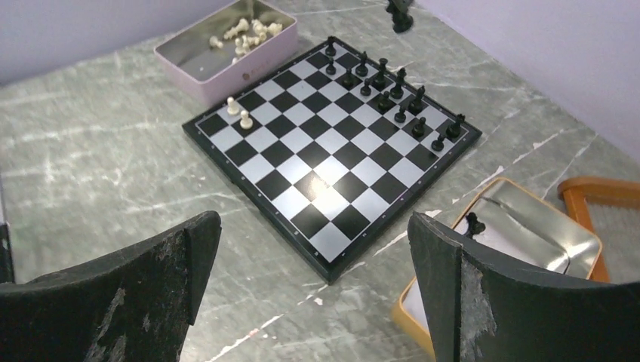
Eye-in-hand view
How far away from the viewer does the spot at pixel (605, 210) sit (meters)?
Its depth is about 0.38 m.

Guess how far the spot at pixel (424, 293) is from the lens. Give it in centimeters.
It's 12 cm away.

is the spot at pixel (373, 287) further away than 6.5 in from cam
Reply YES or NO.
YES

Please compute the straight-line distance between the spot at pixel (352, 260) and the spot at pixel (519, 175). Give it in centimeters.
Close to 25 cm.

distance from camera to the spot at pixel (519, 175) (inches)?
I'd estimate 16 in.

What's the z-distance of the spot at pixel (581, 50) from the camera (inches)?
17 in from the camera.

